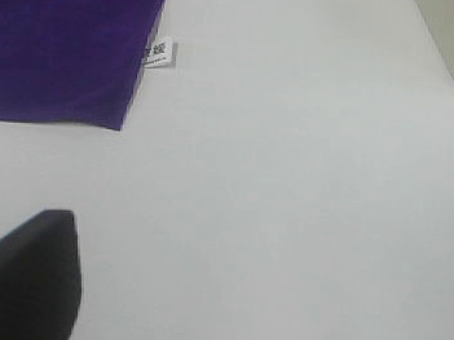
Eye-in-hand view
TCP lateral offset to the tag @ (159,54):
Left: 3.4 inches.
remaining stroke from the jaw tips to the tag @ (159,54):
12.3 inches.
